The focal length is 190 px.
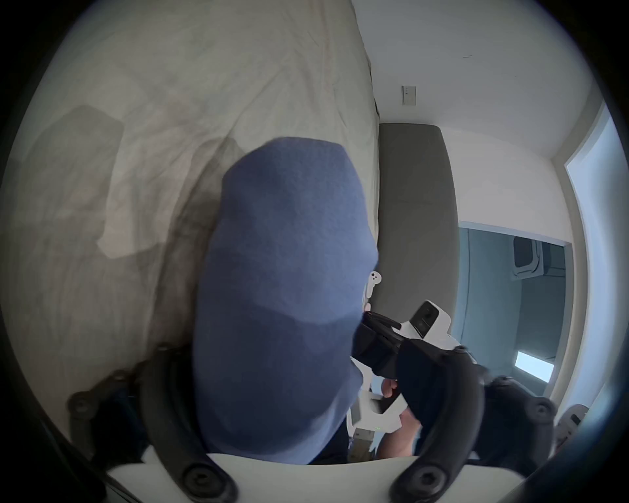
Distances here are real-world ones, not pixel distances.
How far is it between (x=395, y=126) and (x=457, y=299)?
1.268 metres

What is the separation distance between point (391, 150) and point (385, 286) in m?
0.917

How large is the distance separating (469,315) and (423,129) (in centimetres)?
247.4

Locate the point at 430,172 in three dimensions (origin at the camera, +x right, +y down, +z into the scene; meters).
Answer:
(0.740, -0.516, 0.976)

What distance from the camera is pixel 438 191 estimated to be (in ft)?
3.065

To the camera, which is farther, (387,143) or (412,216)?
(387,143)

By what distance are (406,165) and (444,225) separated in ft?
1.527

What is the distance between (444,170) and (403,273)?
743 mm

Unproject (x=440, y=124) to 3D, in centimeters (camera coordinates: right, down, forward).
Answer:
(99.3, -101.6, 102.3)

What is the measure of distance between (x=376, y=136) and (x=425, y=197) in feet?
1.498

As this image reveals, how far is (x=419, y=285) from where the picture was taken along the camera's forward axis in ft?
2.882

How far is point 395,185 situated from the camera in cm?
103.7

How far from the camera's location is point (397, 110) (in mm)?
1049

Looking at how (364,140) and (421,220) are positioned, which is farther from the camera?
(421,220)

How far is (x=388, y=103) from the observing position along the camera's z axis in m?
1.016

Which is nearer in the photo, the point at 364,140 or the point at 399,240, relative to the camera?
the point at 364,140

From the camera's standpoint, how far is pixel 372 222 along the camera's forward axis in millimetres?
784

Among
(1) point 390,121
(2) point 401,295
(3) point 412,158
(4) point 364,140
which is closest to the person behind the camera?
(4) point 364,140

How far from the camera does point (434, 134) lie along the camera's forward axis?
1.013 m

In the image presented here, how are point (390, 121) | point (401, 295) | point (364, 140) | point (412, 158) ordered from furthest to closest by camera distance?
1. point (390, 121)
2. point (412, 158)
3. point (401, 295)
4. point (364, 140)

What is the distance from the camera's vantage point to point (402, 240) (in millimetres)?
959

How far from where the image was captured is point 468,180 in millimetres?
930

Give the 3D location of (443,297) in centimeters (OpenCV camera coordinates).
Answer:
(67.8, 23.8, 81.9)
